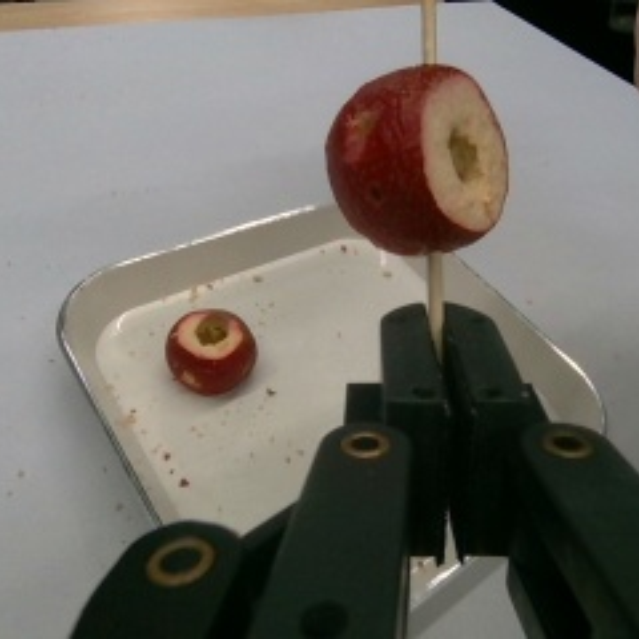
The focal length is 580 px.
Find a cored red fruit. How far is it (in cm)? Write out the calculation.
Pixel: (419, 161)
Endpoints: (388, 76), (446, 250)
Size in the image = √((446 - 388)² + (250 - 76)²) = 183 px
Real size ≈ 2.4 cm
Distance = focal length × real size / size in the image = 580 × 2.4 / 183 = 7.6 cm
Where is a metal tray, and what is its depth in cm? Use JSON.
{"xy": [81, 350], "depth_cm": 18.9}
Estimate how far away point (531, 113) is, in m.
0.410
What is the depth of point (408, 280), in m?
0.254
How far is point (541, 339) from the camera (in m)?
0.220
